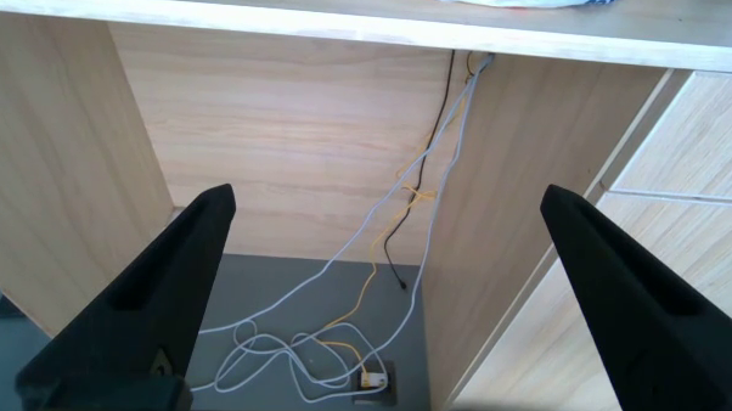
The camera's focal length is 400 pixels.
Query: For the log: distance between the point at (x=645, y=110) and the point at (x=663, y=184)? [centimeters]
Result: Around 7.8 cm.
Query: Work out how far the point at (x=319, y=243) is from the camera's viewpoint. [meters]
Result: I'd say 1.245 m.
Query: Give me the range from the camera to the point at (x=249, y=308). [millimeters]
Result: Looks like 1168 mm.
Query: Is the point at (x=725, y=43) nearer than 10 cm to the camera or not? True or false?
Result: false
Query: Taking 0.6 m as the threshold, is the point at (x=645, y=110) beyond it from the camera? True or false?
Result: false
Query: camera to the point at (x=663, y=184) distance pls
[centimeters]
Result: Roughly 39.4 cm from the viewpoint.
